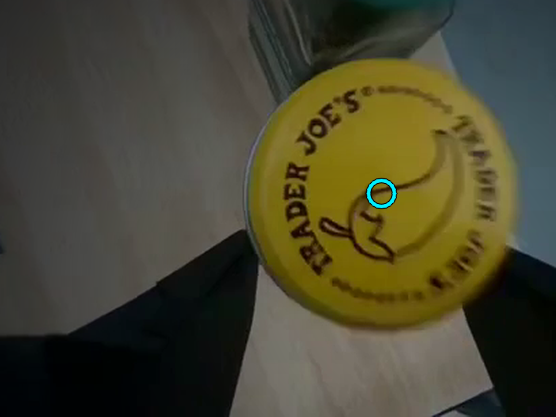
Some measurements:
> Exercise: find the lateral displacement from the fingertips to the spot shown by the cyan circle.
It comes to 0.2 centimeters to the right.
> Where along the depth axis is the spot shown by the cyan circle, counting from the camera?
8.0 centimeters.
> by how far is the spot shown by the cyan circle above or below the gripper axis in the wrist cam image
Around 2.4 centimeters up, I think.
